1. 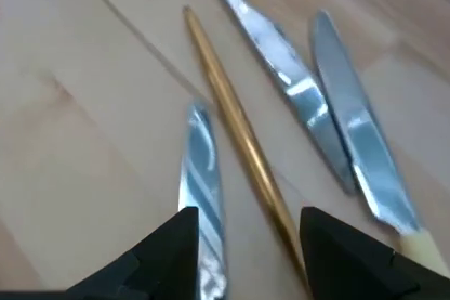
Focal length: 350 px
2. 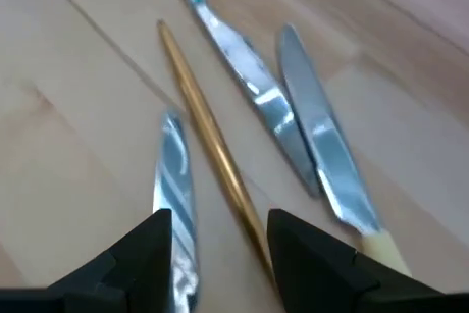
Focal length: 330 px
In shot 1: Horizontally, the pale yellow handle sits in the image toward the right.
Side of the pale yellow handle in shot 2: right.
